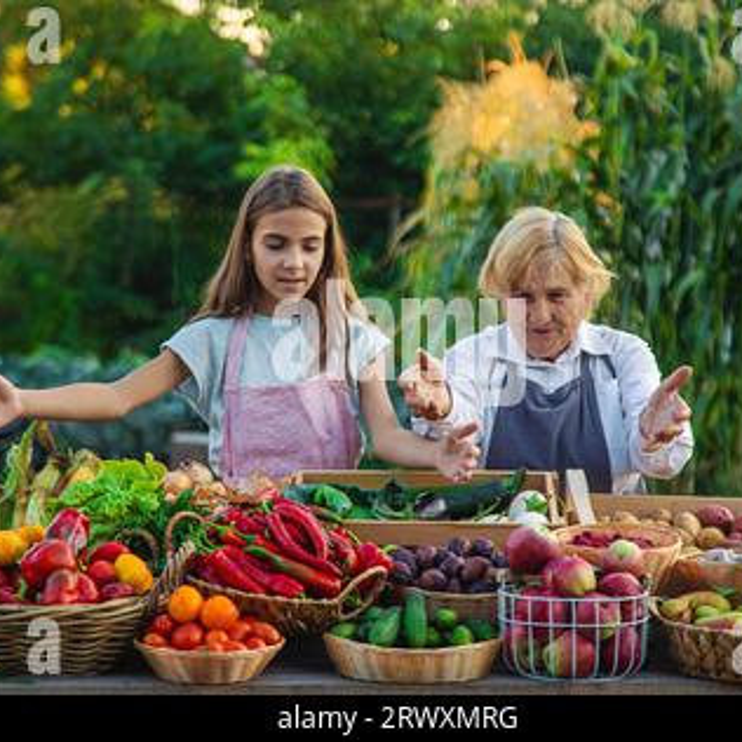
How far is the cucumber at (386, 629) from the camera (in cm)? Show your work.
Edge pixels: (390, 608), (390, 646)
Actual size ≈ 7.6 cm
Apparent size = 646 - 608 = 38 px
Focal length ≈ 1630 px
Depth = focal length · actual size / apparent size = 1630 · 7.6 / 38 = 326.0 cm
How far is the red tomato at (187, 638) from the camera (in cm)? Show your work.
Edge pixels: (171, 636), (203, 635)
Actual size ≈ 6.4 cm
Apparent size = √((203 - 171)² + (636 - 635)²) = 32 px
Depth = focal length · actual size / apparent size = 1630 · 6.4 / 32 = 326.0 cm
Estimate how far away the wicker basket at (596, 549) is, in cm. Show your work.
Edge pixels: (555, 531), (663, 579)
Actual size ≈ 26.1 cm
Apparent size = √((663 - 555)² + (579 - 531)²) = 118 px
Depth = focal length · actual size / apparent size = 1630 · 26.1 / 118 = 360.5 cm
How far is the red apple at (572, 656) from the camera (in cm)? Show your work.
Edge pixels: (541, 653), (597, 654)
Actual size ≈ 10.8 cm
Apparent size = √((597 - 541)² + (654 - 653)²) = 56 px
Depth = focal length · actual size / apparent size = 1630 · 10.8 / 56 = 314.4 cm
